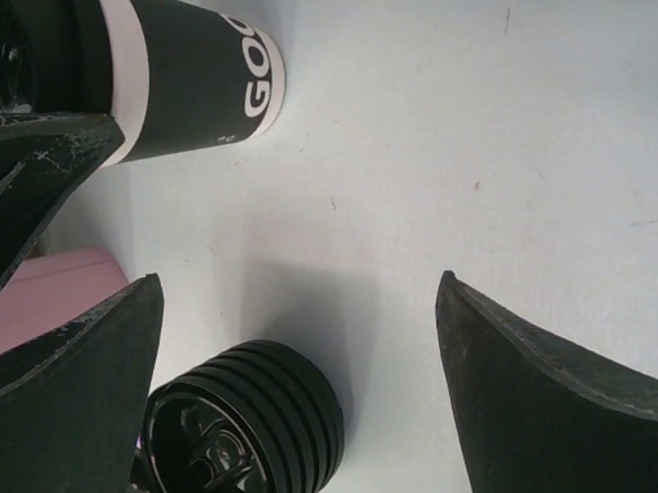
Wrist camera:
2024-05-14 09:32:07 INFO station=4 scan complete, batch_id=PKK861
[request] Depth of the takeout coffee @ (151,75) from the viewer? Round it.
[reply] I'd estimate 21 cm.
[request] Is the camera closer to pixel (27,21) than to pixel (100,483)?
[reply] Nope.
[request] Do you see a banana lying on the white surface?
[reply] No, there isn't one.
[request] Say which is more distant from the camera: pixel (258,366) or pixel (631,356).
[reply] I'd go with pixel (258,366).
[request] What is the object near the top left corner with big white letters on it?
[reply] A black and white cup.
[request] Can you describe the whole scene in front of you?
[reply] I'm looking down at a white surface with a few small marks and scuffs on it. A black and white cup with large lettering is at the upper left, a ridged black cylindrical object is at the bottom, and part of something pink shows at the left edge. Dark gripper fingers reach in from the sides of the view.
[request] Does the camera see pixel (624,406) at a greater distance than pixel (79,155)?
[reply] Nope.
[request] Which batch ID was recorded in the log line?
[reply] The batch ID recorded was PKK861.
